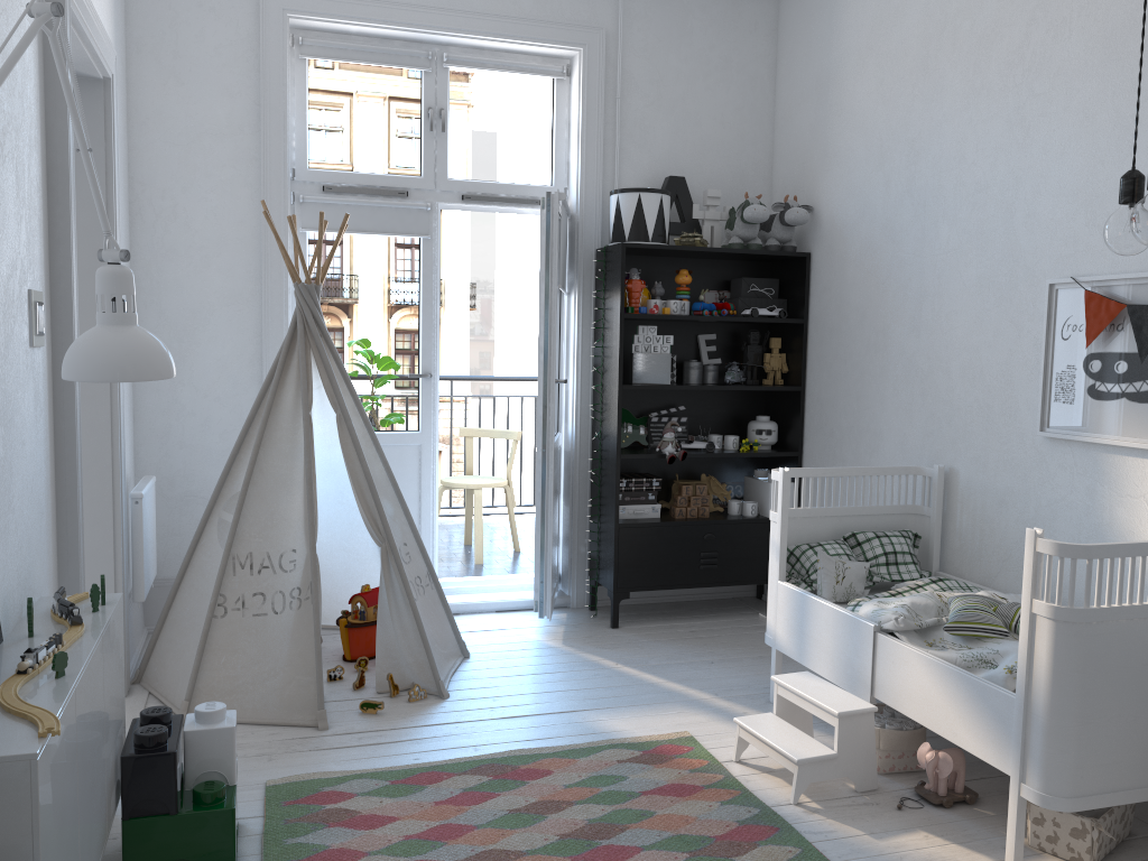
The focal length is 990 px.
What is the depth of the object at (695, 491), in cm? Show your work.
Edges: (671, 490), (731, 494)
Physical size ≈ 28.2 cm
Size in the image = √((731 - 671)² + (494 - 490)²) = 60 px
Distance = focal length · physical size / size in the image = 990 · 28.2 / 60 = 465.3 cm
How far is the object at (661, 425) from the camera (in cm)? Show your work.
Edges: (656, 410), (656, 448)
Physical size ≈ 17.8 cm
Size in the image = 448 - 410 = 38 px
Distance = focal length · physical size / size in the image = 990 · 17.8 / 38 = 463.7 cm
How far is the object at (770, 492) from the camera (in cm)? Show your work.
Edges: (743, 495), (800, 495)
Physical size ≈ 27.0 cm
Size in the image = 800 - 743 = 57 px
Distance = focal length · physical size / size in the image = 990 · 27.0 / 57 = 468.9 cm
